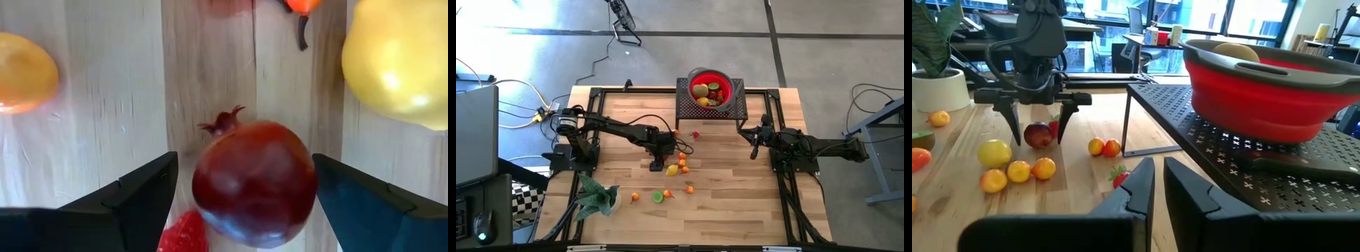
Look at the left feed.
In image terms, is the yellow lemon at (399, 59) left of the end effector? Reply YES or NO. NO
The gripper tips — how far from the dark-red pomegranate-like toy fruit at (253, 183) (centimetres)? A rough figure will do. 4 cm
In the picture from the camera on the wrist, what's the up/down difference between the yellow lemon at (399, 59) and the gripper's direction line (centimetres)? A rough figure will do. 5 cm up
